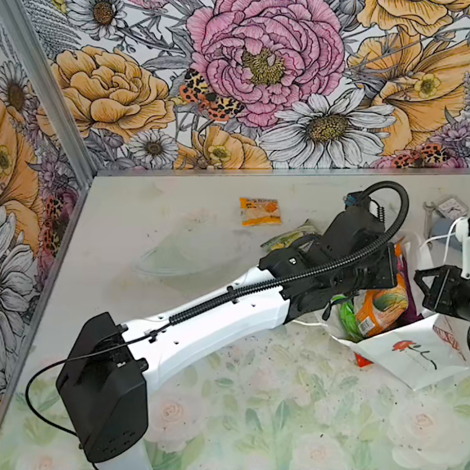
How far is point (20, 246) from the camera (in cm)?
96.6
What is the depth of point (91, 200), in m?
1.163
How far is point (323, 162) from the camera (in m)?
1.259
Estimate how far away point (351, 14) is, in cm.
95.0
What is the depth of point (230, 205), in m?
1.137
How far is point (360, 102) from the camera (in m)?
1.105
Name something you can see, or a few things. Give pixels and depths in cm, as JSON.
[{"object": "small orange cracker packet", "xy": [254, 210], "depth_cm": 112.2}]
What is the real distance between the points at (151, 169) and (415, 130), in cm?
69.9
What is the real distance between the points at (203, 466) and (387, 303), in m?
0.416
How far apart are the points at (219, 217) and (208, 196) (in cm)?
8.1
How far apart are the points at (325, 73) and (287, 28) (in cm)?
13.3
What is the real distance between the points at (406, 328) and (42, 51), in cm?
91.2
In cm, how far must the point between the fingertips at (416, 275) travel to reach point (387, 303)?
6.7
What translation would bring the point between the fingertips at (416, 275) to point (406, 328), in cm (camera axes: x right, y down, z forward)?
-3.1, 6.8, -6.6
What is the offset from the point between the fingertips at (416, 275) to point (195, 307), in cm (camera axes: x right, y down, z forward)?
-29.8, 0.5, -23.5
